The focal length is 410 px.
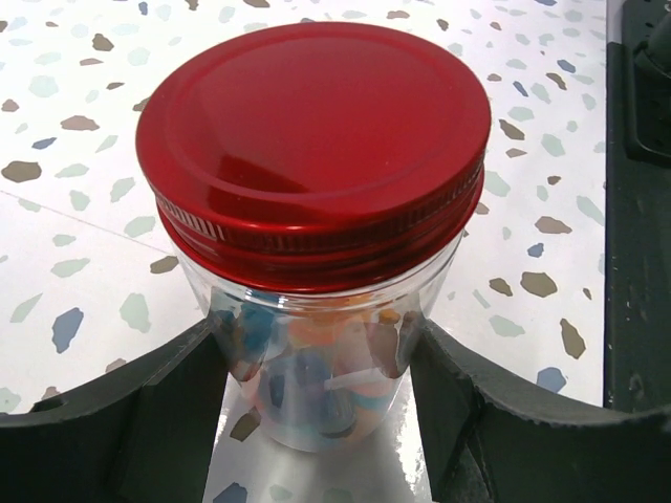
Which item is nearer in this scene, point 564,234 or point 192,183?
point 192,183

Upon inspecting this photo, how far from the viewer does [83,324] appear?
17.6 centimetres

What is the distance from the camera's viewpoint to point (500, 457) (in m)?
0.06

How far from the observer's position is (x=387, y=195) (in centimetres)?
5.7

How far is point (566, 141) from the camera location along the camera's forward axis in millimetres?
265

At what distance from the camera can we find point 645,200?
24.2 cm

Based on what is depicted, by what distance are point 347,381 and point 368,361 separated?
0.01 meters

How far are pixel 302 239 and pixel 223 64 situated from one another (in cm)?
4.7

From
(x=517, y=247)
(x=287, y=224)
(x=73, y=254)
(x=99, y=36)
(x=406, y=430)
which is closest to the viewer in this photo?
(x=287, y=224)

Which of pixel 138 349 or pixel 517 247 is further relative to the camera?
pixel 517 247

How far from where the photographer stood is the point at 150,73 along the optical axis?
25.6 centimetres

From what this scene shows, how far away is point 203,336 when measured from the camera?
0.383ft

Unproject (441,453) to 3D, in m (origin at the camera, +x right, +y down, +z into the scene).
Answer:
(0.024, 0.049, 0.100)

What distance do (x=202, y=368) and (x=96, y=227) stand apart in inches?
4.99

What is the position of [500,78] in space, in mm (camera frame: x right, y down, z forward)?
(114, -127, 291)

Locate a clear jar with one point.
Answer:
(336, 425)

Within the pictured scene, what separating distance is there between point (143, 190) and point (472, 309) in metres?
0.18

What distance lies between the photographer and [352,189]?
0.06 m
